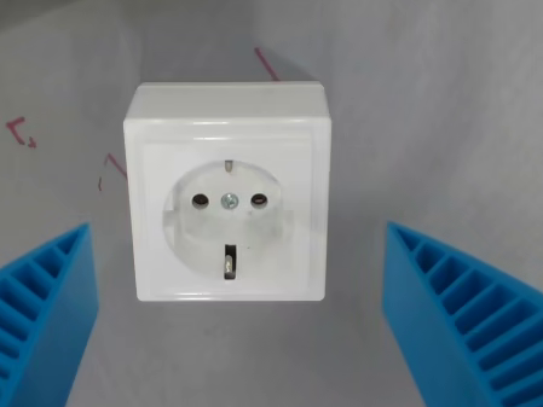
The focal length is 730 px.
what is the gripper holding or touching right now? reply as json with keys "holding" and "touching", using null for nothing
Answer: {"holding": null, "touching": null}
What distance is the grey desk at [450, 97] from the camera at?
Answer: 10.2 inches.
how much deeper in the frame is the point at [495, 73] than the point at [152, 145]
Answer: 1.9 inches.
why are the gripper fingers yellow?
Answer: they aren't yellow, the gripper fingers are blue.
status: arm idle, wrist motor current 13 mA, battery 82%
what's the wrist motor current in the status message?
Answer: 13 mA
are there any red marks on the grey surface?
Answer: yes, there are a few red marks on it.
